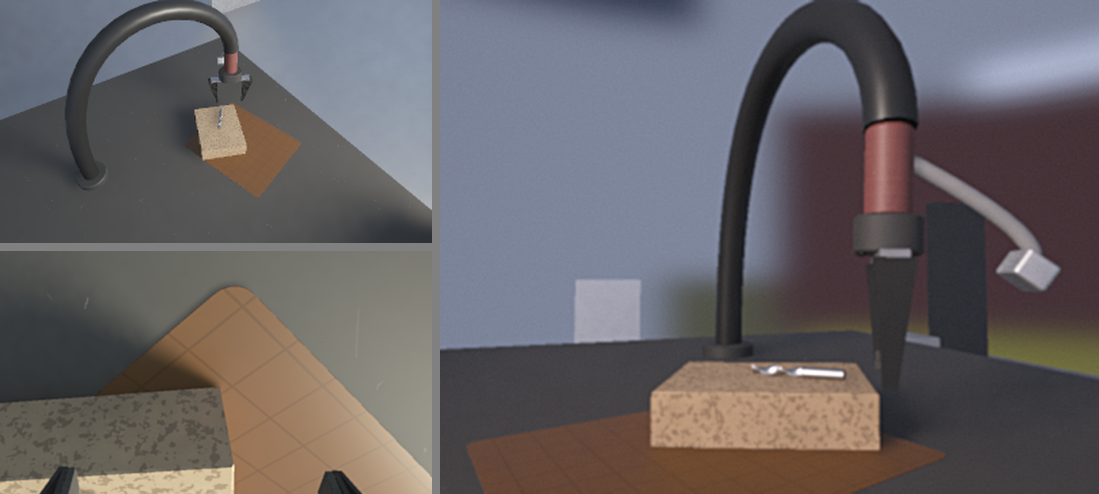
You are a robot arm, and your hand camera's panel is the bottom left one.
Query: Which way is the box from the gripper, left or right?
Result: left
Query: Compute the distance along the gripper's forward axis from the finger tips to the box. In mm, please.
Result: 15
